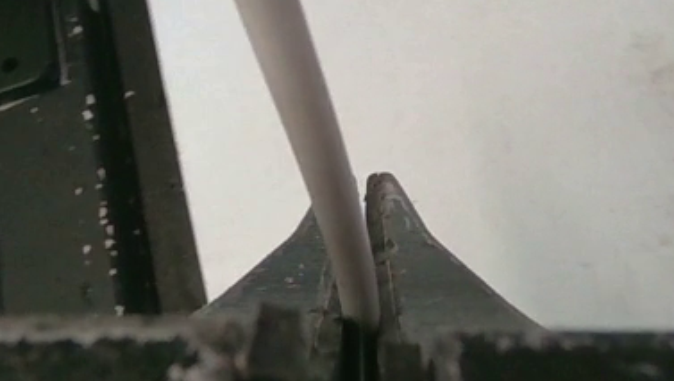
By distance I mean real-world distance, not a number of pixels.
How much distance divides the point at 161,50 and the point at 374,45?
0.263 ft

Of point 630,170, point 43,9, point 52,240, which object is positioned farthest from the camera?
point 43,9

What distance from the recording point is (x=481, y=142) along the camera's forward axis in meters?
0.257

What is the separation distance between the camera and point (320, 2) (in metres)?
0.283

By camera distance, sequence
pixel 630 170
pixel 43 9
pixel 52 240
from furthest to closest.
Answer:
pixel 43 9
pixel 52 240
pixel 630 170

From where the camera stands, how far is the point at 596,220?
24.3 cm

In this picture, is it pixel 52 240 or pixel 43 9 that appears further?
pixel 43 9

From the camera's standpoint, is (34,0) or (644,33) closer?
(644,33)

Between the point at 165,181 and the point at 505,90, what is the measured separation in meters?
0.122

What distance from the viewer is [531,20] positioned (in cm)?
26.7

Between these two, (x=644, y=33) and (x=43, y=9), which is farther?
(x=43, y=9)

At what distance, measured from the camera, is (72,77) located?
28.5cm

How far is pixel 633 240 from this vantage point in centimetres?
23.9

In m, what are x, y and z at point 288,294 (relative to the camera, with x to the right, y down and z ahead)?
(-0.005, 0.012, 0.091)

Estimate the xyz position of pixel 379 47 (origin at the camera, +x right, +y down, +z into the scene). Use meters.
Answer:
(0.016, -0.052, 0.273)

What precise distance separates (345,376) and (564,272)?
178mm

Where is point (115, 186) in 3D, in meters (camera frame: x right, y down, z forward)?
(-0.077, -0.002, 0.272)

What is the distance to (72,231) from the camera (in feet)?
0.875

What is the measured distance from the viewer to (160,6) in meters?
0.293

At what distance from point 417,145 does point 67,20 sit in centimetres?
14.4

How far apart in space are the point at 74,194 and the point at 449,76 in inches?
5.37

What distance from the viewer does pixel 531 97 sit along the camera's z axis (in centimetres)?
25.8

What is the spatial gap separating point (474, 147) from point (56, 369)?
0.230m
